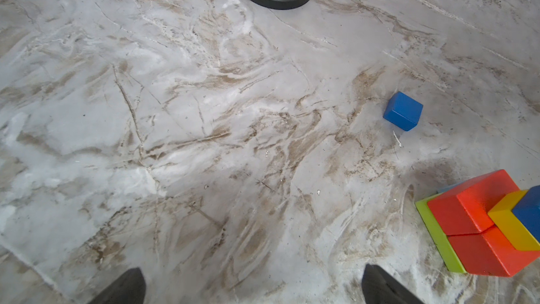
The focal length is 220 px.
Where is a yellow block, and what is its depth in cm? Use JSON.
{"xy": [513, 229], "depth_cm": 15.9}
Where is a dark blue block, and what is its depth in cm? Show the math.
Location: (404, 109)
Opposite edges: (395, 124), (411, 98)
Size in pixels = sqrt((411 - 395)^2 + (124 - 98)^2) = 31 px
Physical size ≈ 3.2 cm
Distance = focal length * physical size / size in pixels = 220 * 3.2 / 31 = 22.7 cm
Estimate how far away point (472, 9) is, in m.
0.343
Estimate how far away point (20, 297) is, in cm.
15.5
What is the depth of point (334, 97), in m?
0.250
